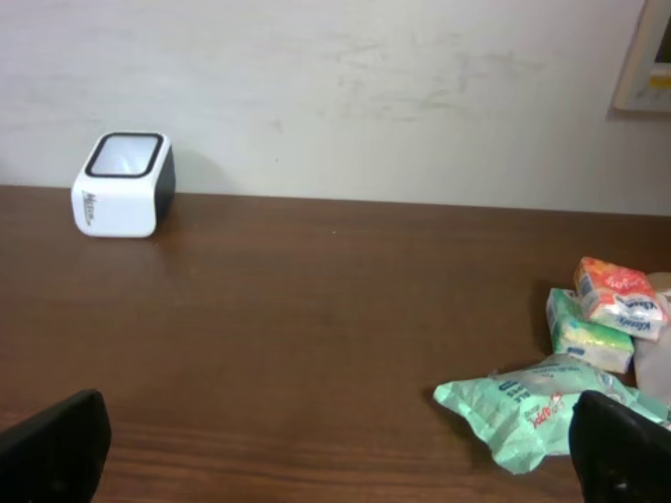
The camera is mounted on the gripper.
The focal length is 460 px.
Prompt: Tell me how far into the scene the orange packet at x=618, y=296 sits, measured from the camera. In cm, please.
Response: 35.7 centimetres

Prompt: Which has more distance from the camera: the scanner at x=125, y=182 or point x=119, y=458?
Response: The scanner at x=125, y=182

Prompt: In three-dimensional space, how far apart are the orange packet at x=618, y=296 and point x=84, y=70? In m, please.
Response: 0.623 metres

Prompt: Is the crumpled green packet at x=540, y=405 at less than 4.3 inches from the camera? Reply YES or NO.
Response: NO

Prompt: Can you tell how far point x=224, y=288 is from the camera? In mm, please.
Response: 432 millimetres

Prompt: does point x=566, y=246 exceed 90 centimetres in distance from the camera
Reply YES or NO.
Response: NO

